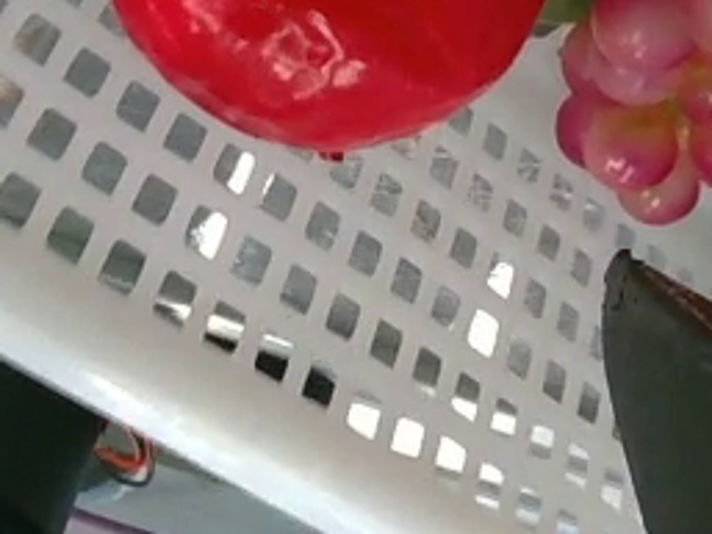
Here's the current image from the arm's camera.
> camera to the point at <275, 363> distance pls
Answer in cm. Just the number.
19.2
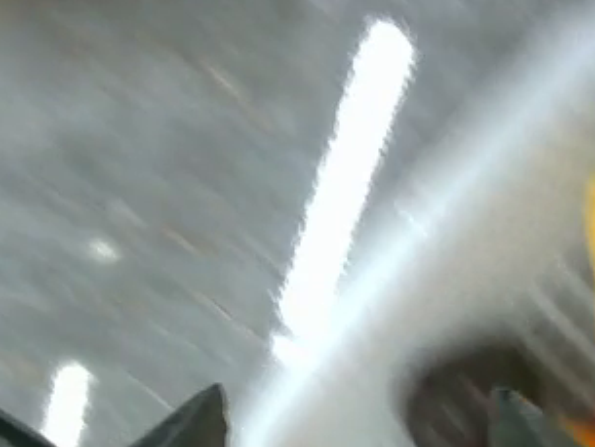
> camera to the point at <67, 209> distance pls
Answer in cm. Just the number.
44.4
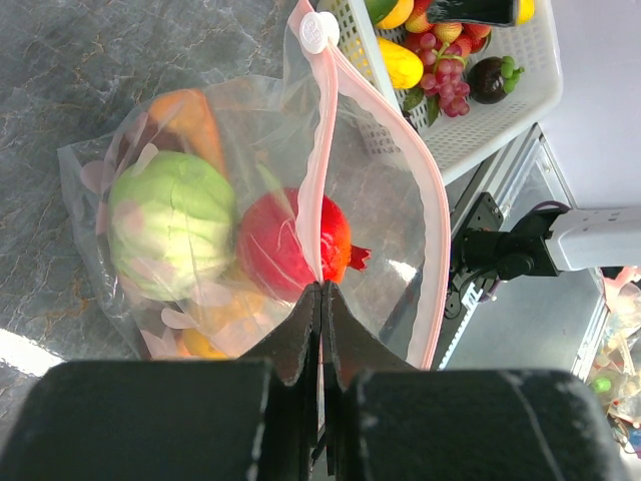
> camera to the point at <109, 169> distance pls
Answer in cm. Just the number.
32.5
